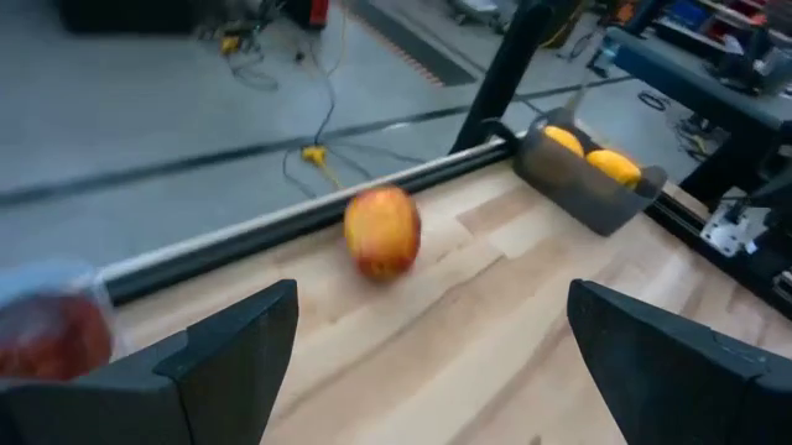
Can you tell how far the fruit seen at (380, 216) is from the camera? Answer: It's 0.368 meters away.
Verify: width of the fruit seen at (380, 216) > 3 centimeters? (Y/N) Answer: Y.
